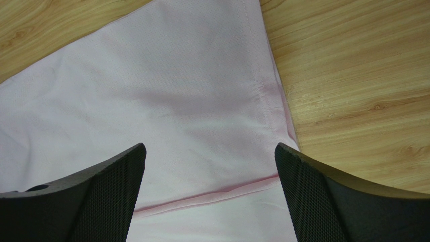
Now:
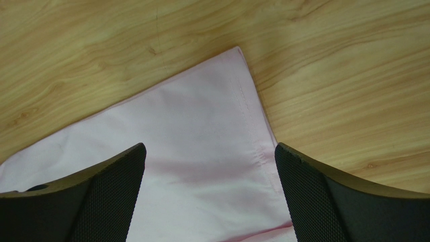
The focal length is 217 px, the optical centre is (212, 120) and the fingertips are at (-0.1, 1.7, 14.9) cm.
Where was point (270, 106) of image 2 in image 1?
[275, 29]
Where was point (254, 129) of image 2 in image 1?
[256, 55]
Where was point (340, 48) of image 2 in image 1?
out of view
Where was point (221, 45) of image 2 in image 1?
out of view
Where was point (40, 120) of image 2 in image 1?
[36, 41]
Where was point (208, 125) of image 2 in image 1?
[208, 50]
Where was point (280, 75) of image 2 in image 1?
out of view
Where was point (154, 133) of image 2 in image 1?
[150, 59]
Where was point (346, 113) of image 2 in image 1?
[356, 42]
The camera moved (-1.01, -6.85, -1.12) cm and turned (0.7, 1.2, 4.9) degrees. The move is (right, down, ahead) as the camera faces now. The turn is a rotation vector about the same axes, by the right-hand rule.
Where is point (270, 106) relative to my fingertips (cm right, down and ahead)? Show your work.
In image 1: (275, 29)
Lens distortion: small
Corrected for the turn = (275, 29) rotated by (-0.7, -1.2, -4.9) degrees = (262, 28)
Parallax in y = 28 - 106 = -78 px
Pixels from centre = 28 - 120 = -92 px
Depth = (focal length * move down - pixels from centre * move ahead) / parallax = (217 * (-6.85) - (-92) * (-1.12)) / (-78) = (-1486.45 - 103.04) / (-78) = -1589.49 / (-78) = 20.4 cm
Right of the camera = (x - centre x) * depth / focal length = (270 - 212) * 20.4 / 217 = 5.5 cm
Down from the camera = (y - centre y) * depth / focal length = (106 - 120) * 20.4 / 217 = -1.3 cm
Offset = (right, down, depth) - fingertips = (5.5, -1.3, 20.4) - (-0.1, 1.7, 14.9) = (5.6, -3.0, 5.5) cm
Between the fingers? no
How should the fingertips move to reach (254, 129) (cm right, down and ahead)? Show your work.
In image 1: (256, 55)
Lens distortion: small
Corrected for the turn = (256, 55) rotated by (-0.7, -1.2, -4.9) degrees = (246, 55)
Parallax in y = 55 - 129 = -74 px
Pixels from centre = 55 - 120 = -65 px
Depth = (focal length * move down - pixels from centre * move ahead) / parallax = (217 * (-6.85) - (-65) * (-1.12)) / (-74) = (-1486.45 - 72.8) / (-74) = -1559.25 / (-74) = 21.1 cm
Right of the camera = (x - centre x) * depth / focal length = (254 - 212) * 21.1 / 217 = 4.1 cm
Down from the camera = (y - centre y) * depth / focal length = (129 - 120) * 21.1 / 217 = 0.9 cm
Offset = (right, down, depth) - fingertips = (4.1, 0.9, 21.1) - (-0.1, 1.7, 14.9) = (4.2, -0.8, 6.2) cm
Between the fingers? no
